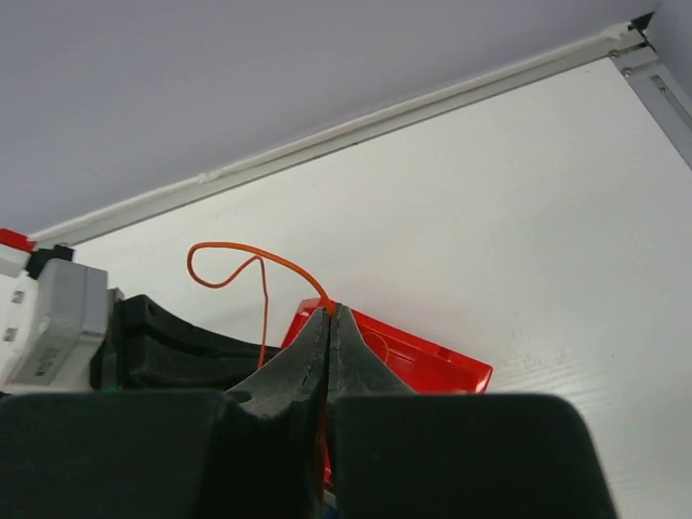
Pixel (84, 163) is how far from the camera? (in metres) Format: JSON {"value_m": 0.493}
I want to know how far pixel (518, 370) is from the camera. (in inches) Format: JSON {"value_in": 14.3}
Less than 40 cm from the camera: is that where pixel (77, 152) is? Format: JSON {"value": false}
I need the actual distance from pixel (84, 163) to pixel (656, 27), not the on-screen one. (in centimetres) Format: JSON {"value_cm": 67.3}
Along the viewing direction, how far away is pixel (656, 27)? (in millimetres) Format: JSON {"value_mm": 477}
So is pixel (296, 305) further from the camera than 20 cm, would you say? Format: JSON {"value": true}
